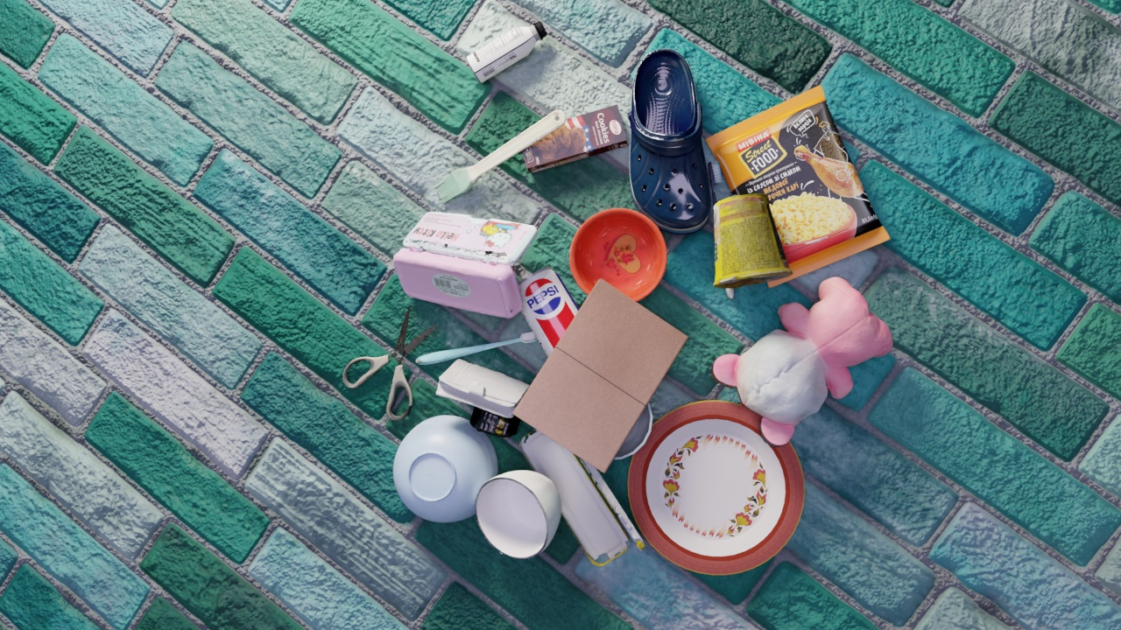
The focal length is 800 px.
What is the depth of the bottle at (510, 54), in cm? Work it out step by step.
Opposite edges: (472, 71), (544, 27)
Real size across the line of sight ≈ 11.8 cm
Apparent size = √((544 - 472)² + (71 - 27)²) = 84 px
Depth = focal length × real size / apparent size = 800 × 11.8 / 84 = 112.4 cm
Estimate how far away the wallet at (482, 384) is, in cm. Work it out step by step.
Opposite edges: (441, 374), (520, 400)
Real size across the line of sight ≈ 11.3 cm
Apparent size = √((520 - 441)² + (400 - 374)²) = 83 px
Depth = focal length × real size / apparent size = 800 × 11.3 / 83 = 108.9 cm
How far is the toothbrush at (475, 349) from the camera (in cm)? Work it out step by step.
Opposite edges: (414, 362), (535, 335)
Real size across the line of sight ≈ 17.4 cm
Apparent size = √((535 - 414)² + (362 - 335)²) = 124 px
Depth = focal length × real size / apparent size = 800 × 17.4 / 124 = 112.3 cm
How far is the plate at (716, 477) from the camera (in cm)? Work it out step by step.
Opposite edges: (627, 487), (804, 487)
Real size across the line of sight ≈ 23.5 cm
Apparent size = 804 - 627 = 177 px
Depth = focal length × real size / apparent size = 800 × 23.5 / 177 = 106.2 cm
